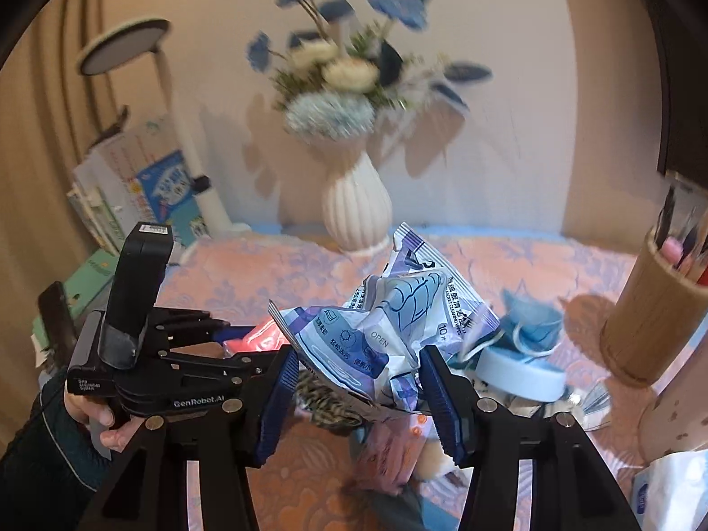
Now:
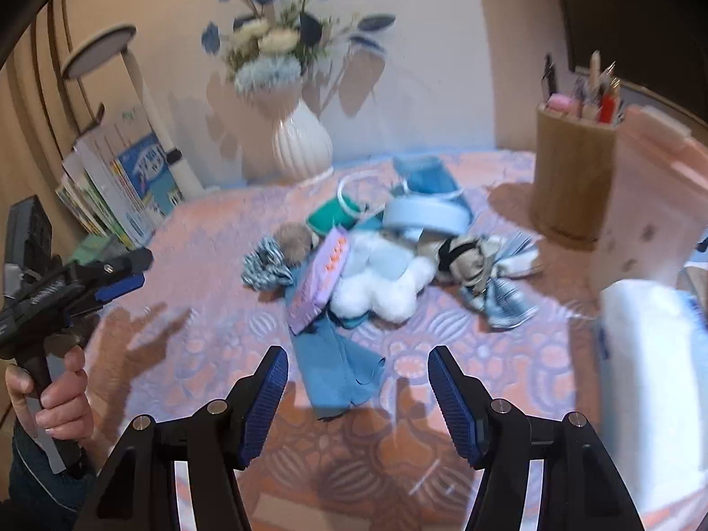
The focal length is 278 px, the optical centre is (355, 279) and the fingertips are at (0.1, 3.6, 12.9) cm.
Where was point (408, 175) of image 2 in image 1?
[523, 325]
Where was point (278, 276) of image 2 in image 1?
[345, 419]
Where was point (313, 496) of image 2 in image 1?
out of view
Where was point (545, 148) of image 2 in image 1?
[646, 295]
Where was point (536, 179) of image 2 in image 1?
[618, 311]
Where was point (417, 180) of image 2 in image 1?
[530, 331]
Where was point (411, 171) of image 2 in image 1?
[528, 323]
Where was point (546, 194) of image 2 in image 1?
[629, 338]
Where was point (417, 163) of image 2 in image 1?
[536, 317]
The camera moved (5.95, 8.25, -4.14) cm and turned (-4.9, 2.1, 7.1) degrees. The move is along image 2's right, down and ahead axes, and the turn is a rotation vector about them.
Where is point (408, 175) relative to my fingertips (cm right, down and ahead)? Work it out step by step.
Match in image 1: (523, 325)
Lens distortion: too large to triangulate
Estimated depth ≈ 20.0 cm
Right of the camera ≈ 4.1 cm
Down from the camera ≈ -8.0 cm
From the fingertips = (right, down, depth) - fingertips = (4.1, -8.0, 20.0) - (0.1, 3.6, 12.9) = (4.0, -11.6, 7.1) cm
Between the fingers? no
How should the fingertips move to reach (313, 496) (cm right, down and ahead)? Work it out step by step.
Match in image 1: out of view, so can't triangulate
Estimated depth ≈ 12.2 cm
Right of the camera ≈ -2.4 cm
Down from the camera ≈ 12.4 cm
From the fingertips = (right, down, depth) - fingertips = (-2.4, 12.4, 12.2) - (0.1, 3.6, 12.9) = (-2.5, 8.8, -0.7) cm
Between the fingers? no
